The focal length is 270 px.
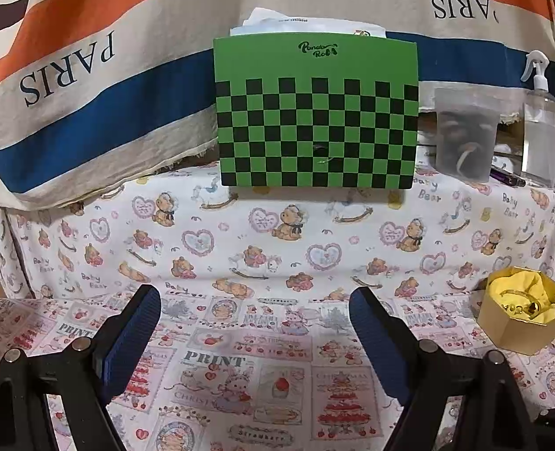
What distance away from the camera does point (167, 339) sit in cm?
23.2

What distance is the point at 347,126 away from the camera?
0.20 meters

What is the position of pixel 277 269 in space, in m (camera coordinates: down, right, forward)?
(0.047, 0.000, 0.285)

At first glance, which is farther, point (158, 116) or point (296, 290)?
point (296, 290)

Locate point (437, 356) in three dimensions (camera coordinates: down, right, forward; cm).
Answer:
(4.1, 5.1, 6.8)

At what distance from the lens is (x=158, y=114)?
0.24 m

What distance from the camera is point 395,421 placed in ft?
0.50

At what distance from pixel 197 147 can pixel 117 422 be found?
0.941 ft

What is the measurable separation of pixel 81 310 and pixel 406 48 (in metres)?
0.44

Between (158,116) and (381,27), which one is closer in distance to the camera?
(381,27)

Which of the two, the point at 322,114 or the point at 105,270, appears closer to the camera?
the point at 322,114

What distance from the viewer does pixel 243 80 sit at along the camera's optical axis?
0.636 ft

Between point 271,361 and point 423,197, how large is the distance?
0.705 ft

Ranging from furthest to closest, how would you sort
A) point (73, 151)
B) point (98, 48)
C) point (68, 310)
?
point (68, 310) → point (73, 151) → point (98, 48)

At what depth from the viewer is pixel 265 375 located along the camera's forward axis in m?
0.20

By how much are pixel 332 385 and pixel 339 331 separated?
68 mm

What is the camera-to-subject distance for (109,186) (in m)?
0.26

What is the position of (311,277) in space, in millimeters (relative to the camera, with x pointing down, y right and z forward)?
(56, 36, 287)

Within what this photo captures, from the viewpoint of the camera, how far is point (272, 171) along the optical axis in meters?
0.23

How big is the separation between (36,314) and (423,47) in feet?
2.05

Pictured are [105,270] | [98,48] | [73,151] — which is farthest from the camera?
[105,270]

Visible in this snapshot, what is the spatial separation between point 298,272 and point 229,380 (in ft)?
0.44

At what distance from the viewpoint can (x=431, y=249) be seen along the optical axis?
268mm
